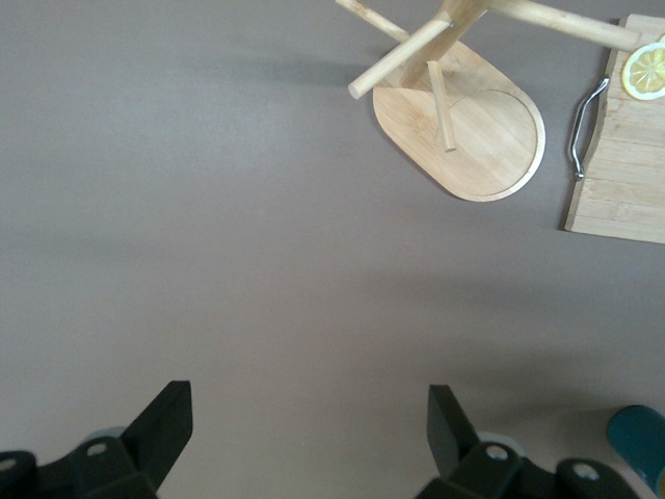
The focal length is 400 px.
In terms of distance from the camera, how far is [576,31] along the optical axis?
209mm

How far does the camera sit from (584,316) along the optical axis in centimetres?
52.3

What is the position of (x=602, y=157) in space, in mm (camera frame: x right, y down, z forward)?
(310, -112, 465)

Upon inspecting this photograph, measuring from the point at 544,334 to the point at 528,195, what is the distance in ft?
0.611

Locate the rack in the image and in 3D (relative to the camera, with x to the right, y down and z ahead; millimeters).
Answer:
(462, 129), at (149, -146, 471)

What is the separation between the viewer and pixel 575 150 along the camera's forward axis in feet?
1.557

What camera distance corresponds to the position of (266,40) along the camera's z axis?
0.462m

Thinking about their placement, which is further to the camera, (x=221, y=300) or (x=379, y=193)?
(x=221, y=300)

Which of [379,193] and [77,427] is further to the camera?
[77,427]

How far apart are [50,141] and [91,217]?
0.336 feet

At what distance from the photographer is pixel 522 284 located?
0.517m

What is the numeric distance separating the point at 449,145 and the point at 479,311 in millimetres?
279

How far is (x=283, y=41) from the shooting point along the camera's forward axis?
462mm

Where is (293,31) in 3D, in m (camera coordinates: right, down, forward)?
(-0.048, -0.255, 0.460)

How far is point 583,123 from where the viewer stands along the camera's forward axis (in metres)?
0.469

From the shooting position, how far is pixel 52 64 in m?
0.475

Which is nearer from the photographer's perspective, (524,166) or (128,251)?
(524,166)

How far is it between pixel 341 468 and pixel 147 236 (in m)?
0.426
